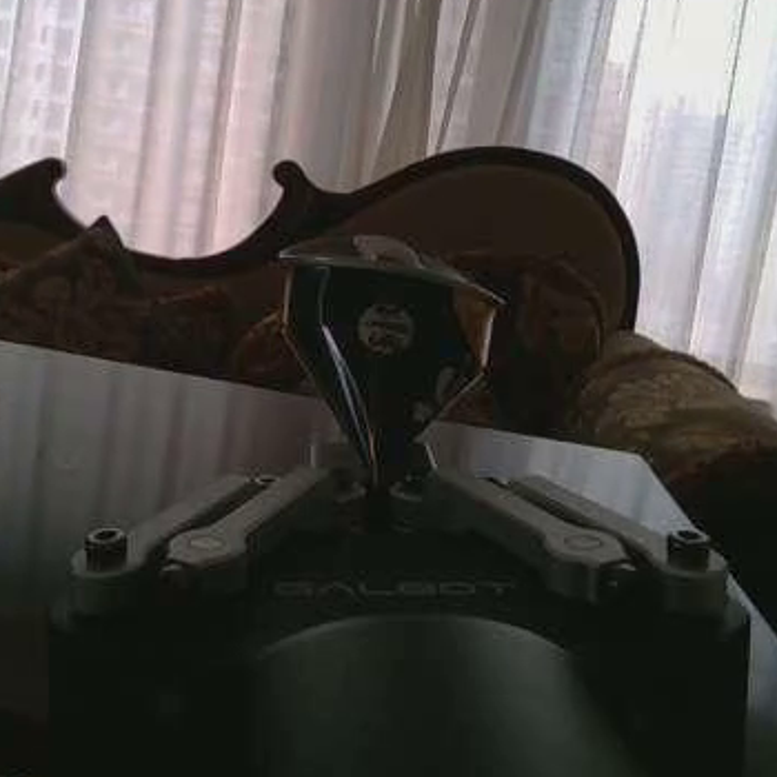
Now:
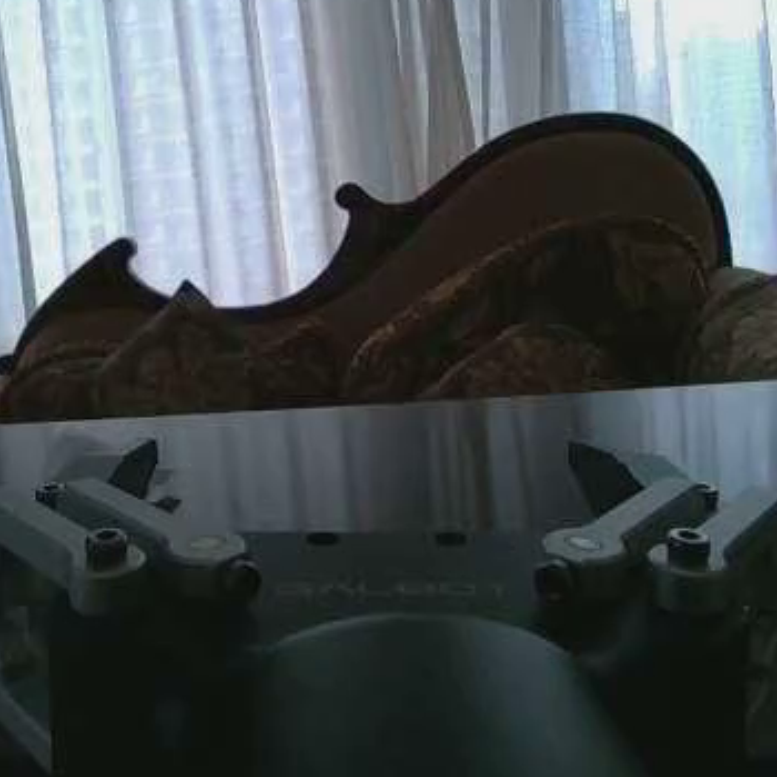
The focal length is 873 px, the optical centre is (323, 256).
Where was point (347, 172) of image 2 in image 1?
[296, 148]
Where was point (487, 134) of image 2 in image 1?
[440, 146]
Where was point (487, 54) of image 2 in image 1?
[460, 69]
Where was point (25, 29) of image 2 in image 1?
out of view
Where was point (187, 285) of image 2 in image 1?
[104, 220]
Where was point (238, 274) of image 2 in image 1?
[167, 221]
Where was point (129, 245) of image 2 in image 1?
[60, 167]
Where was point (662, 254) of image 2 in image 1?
[568, 304]
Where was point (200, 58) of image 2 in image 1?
[180, 0]
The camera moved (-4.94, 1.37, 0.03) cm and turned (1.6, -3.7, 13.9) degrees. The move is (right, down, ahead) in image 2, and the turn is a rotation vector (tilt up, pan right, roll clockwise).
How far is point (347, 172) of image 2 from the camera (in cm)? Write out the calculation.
Match in image 1: (296, 148)
Lens distortion: small
With the camera's turn undone = (296, 148) rotated by (-1.6, 3.7, -13.9) degrees = (330, 175)
Shift in x = 330 - 347 = -17 px
Pixels from centre = 330 - 323 = 7 px
Depth = (focal length * move right - pixels from centre * move ahead) / shift = (873 * (-4.94) - 7 * 0.03) / (-17) = (-4312.62 - 0.21) / (-17) = -4312.83 / (-17) = 253.7 cm
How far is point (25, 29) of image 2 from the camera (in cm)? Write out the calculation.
Match in image 1: out of view, so can't triangulate
Depth ~ 260.7 cm
